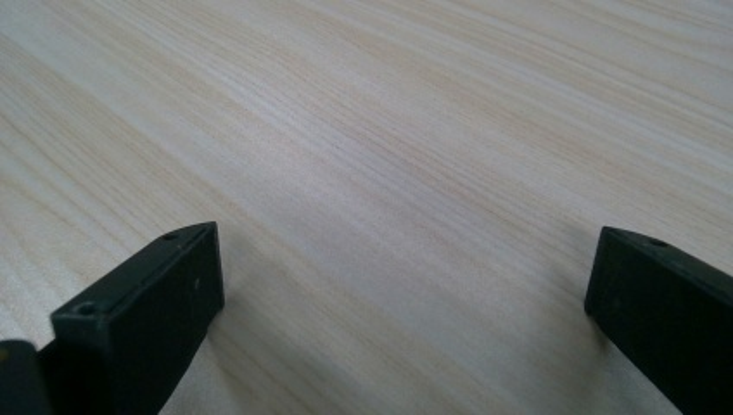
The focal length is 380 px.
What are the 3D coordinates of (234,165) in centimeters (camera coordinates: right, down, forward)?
(-4.1, -1.3, 11.6)

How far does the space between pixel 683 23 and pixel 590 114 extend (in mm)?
66

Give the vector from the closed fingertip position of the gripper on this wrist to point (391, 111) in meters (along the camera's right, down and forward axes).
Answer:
(0.000, -0.038, 0.013)

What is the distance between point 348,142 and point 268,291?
0.169ft

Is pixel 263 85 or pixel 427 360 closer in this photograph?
pixel 427 360

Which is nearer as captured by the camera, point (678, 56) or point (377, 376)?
point (377, 376)

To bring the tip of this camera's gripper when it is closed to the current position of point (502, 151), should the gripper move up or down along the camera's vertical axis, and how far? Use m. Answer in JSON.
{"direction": "up", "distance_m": 0.024}

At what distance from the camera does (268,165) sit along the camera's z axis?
0.381 ft

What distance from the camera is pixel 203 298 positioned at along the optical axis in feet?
0.243

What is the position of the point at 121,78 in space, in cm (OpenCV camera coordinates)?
(-8.7, -4.6, 13.3)

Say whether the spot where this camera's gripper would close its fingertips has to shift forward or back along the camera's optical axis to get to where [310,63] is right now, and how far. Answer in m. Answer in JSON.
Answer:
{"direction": "forward", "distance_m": 0.023}

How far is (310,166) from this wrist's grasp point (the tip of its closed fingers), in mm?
32

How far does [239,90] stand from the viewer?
130 mm

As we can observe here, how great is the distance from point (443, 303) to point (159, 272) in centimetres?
6.6

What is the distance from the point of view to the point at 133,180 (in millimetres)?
114

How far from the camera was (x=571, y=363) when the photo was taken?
3.53 inches

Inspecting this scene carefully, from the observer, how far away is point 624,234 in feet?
0.248

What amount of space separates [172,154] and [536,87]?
12.4cm

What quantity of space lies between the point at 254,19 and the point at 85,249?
101 mm

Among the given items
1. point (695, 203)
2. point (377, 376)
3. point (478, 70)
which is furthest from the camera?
point (478, 70)

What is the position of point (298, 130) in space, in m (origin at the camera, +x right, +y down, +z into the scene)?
(-0.022, -0.025, 0.122)

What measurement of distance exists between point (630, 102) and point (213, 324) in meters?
0.147

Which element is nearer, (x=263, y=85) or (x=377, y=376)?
(x=377, y=376)

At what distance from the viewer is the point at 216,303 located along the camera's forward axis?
0.303ft

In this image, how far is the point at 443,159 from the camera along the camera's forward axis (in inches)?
4.58

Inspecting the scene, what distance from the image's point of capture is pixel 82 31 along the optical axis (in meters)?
0.144

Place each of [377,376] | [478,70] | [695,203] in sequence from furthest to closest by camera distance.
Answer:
[478,70] > [695,203] > [377,376]
